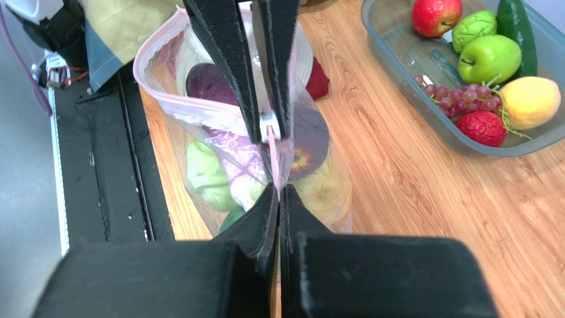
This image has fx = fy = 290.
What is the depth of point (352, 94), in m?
0.51
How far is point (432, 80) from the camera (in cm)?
51.1
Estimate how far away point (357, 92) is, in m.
0.52
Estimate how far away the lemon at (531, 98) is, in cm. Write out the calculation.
Real size ~ 7.5 cm
Edges: (525, 77), (540, 125)
Size in the image = sqrt((540 - 525)**2 + (125 - 77)**2) = 50 px
Distance from the camera = focal length * real size / size in the image = 290 * 7.5 / 50 = 43.5 cm
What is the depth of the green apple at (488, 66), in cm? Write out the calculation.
Real size ~ 7.8 cm
Edges: (487, 85), (492, 34)
Size in the image = sqrt((492 - 487)**2 + (85 - 34)**2) = 51 px
Distance from the camera = focal length * real size / size in the image = 290 * 7.8 / 51 = 44.4 cm
